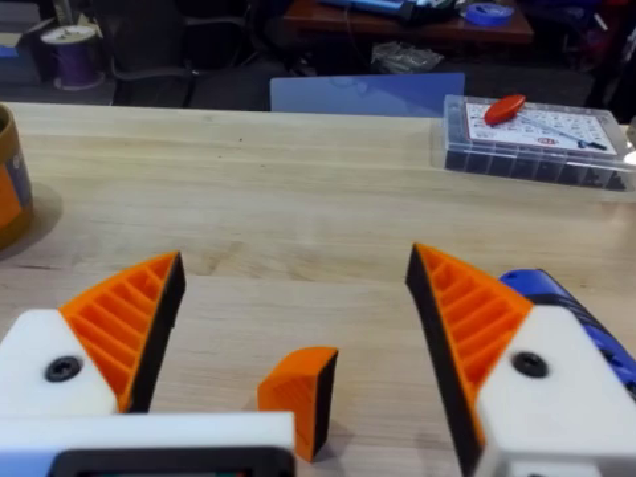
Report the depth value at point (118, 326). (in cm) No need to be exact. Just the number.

14

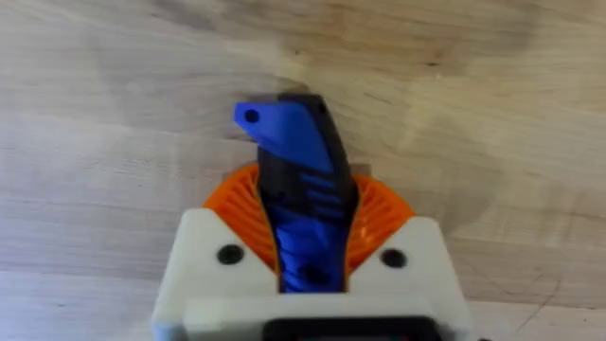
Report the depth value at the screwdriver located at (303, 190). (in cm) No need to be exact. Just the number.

18

